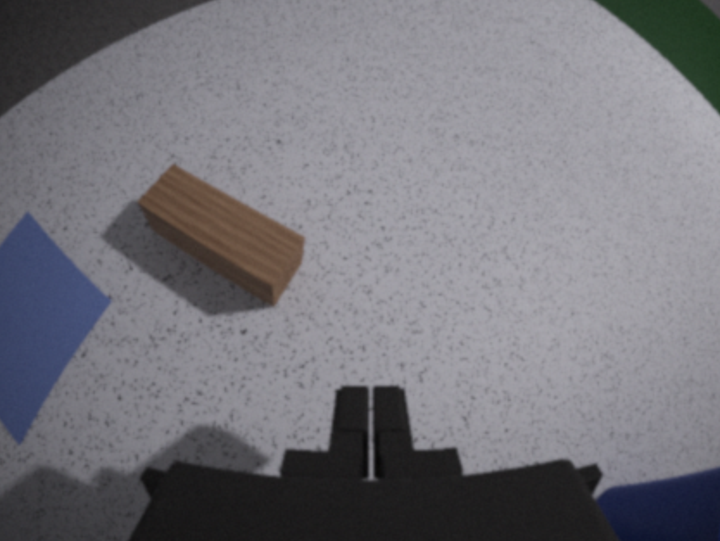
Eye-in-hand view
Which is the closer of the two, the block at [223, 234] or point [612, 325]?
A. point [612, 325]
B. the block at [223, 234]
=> B.
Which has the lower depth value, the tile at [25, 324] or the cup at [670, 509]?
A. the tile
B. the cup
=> B.
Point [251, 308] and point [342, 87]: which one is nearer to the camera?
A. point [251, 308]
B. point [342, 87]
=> A.
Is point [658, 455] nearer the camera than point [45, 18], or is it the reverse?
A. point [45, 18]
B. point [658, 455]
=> B.
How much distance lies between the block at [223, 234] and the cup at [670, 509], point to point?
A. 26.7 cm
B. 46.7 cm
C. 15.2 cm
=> A.
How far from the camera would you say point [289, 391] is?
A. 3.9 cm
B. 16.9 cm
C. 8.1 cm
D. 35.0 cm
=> B.
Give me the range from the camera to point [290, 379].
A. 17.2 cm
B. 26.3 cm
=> A.
